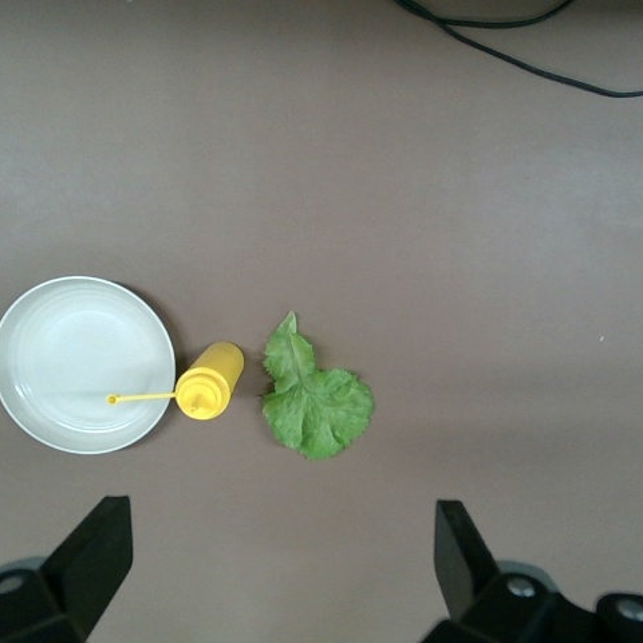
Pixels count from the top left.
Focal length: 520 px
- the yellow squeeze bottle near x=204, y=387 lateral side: left
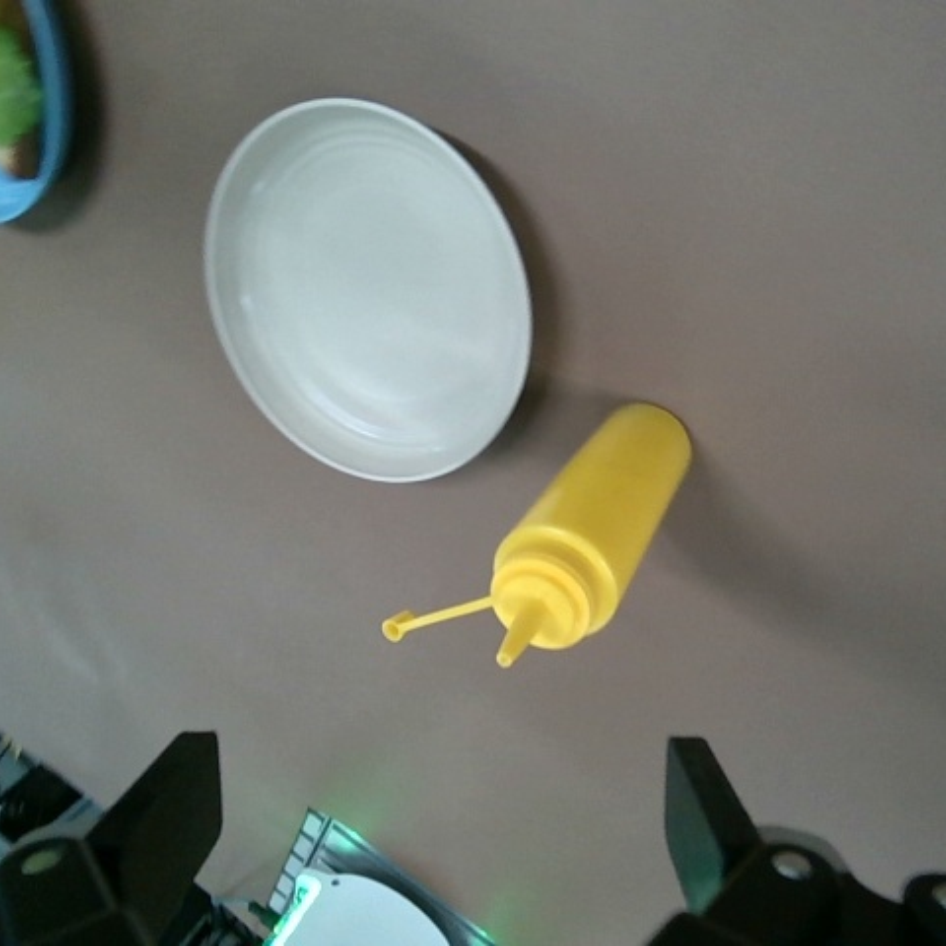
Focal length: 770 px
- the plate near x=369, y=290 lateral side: left
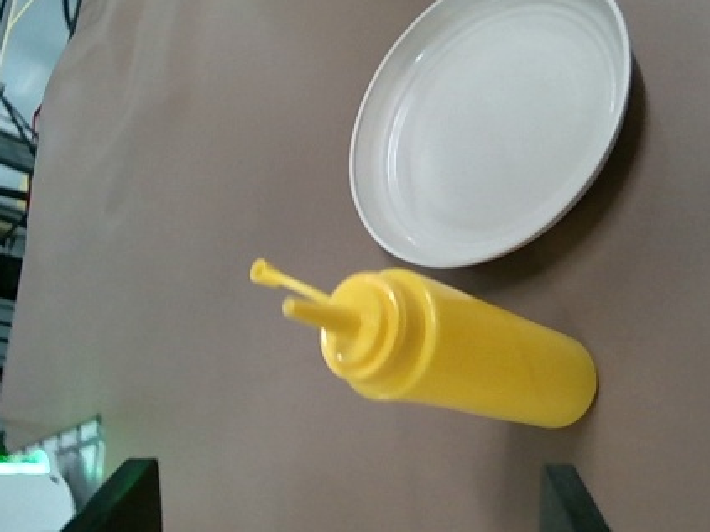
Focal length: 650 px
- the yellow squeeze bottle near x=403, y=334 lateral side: right
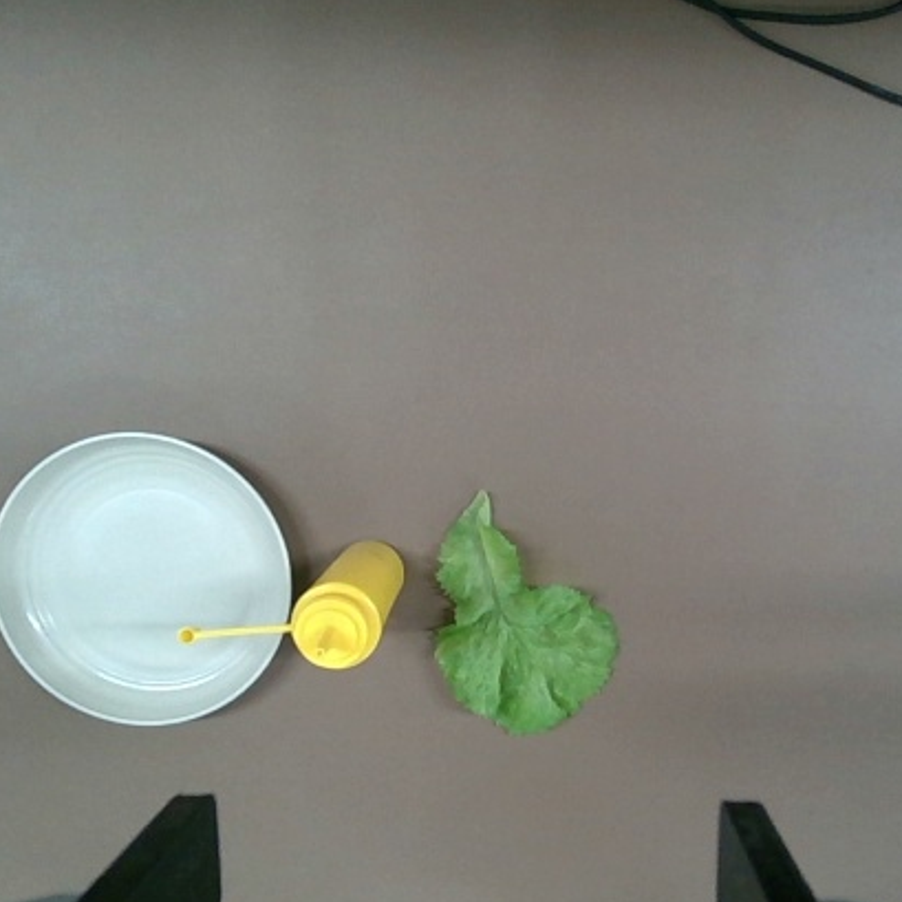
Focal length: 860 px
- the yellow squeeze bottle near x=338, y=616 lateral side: left
